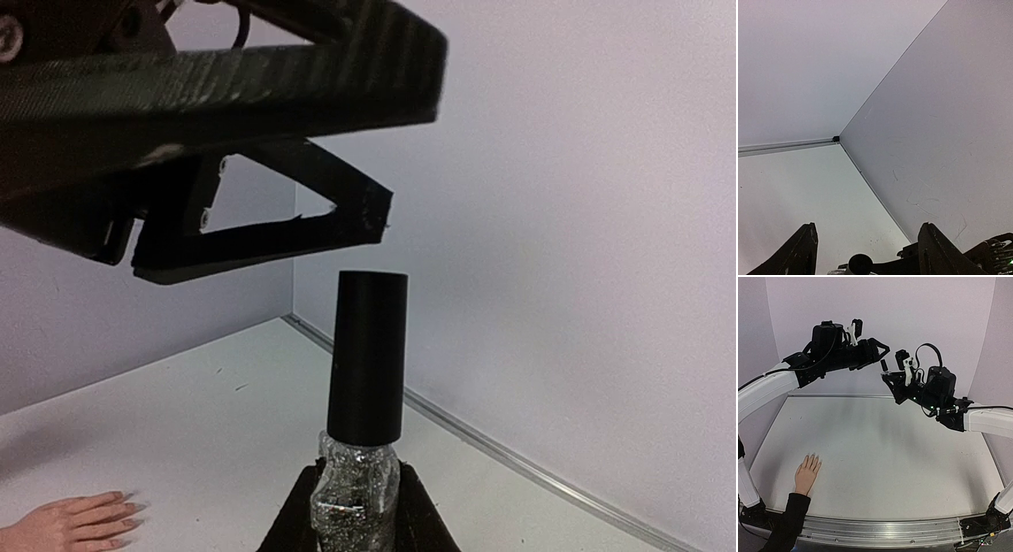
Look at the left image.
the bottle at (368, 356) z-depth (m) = 0.078
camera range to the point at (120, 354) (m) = 0.620
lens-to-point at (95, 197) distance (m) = 0.080
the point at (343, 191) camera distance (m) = 0.115
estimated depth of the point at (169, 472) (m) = 0.446
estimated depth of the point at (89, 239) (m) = 0.080
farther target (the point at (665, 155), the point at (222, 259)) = point at (665, 155)
